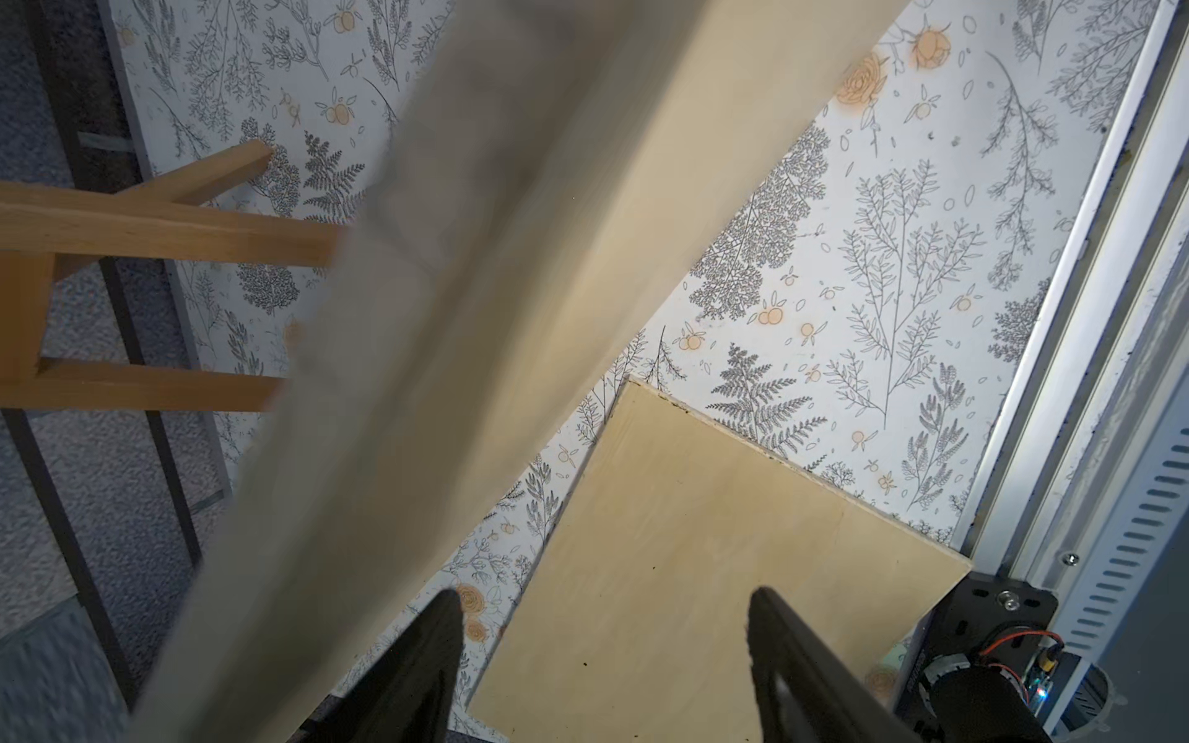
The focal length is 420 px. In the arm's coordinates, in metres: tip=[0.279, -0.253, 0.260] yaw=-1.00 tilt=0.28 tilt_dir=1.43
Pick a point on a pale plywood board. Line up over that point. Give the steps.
Pale plywood board: pixel (695, 519)
Spot straight below the gripper: (668, 346)
Offset right in the image ≈ 0.029 m
Offset up in the image ≈ -0.142 m
Image right, in the arm's axes = (cos(yaw), sin(yaw)) = (cos(-1.00), sin(-1.00)) = (0.540, -0.841)
Image up, in the arm's axes = (-sin(yaw), cos(yaw)) = (0.841, 0.540)
Move = offset right × image right + offset up × image up = 0.029 × (0.540, -0.841) + (-0.142) × (0.841, 0.540) = (-0.104, -0.101) m
Goal = tip + move = (0.279, -0.253) + (-0.104, -0.101) = (0.175, -0.354) m
Distance to move = √((-0.104)² + (-0.101)²) = 0.145 m
Lined up to begin with (within 0.02 m)? 0.145 ≥ 0.02, so no
